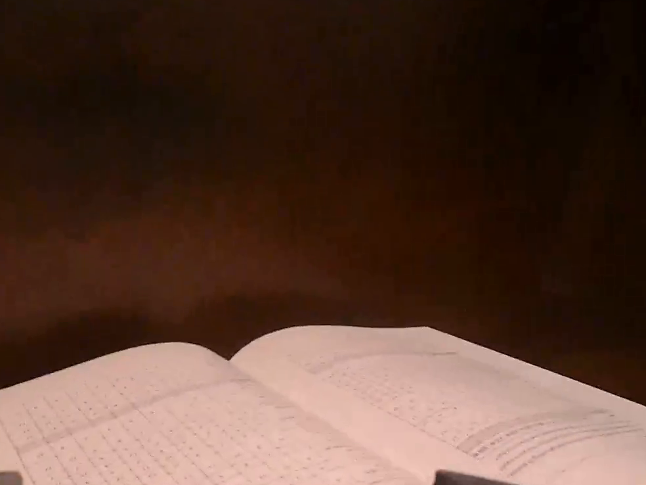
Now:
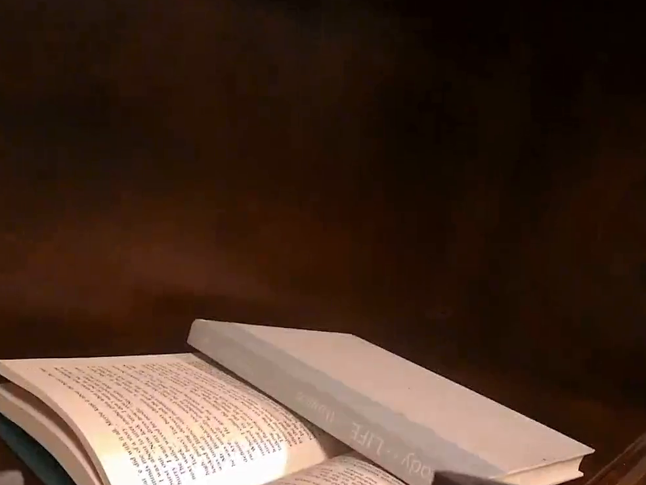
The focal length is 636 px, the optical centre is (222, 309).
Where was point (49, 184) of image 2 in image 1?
[74, 180]
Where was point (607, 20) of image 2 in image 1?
out of view
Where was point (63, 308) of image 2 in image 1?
[108, 320]
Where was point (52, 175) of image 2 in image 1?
[76, 170]
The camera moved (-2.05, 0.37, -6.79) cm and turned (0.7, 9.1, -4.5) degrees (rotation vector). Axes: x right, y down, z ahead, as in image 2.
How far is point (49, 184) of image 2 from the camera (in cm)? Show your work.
Same point in image 1: (74, 180)
Lens distortion: small
With the camera's turn undone = (74, 180) rotated by (-0.7, -9.1, 4.5) degrees = (-26, 166)
Shift in x = -26 - 49 = -75 px
Pixels from centre = -26 - 222 = -248 px
Depth = (focal length * move right - pixels from centre * move ahead) / shift = (636 * (-2.05) - (-248) * (-6.79)) / (-75) = (-1303.8 - 1683.92) / (-75) = -2987.72 / (-75) = 39.8 cm
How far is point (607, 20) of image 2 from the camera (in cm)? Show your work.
Same point in image 1: out of view, so can't triangulate
Depth ≈ 60.1 cm
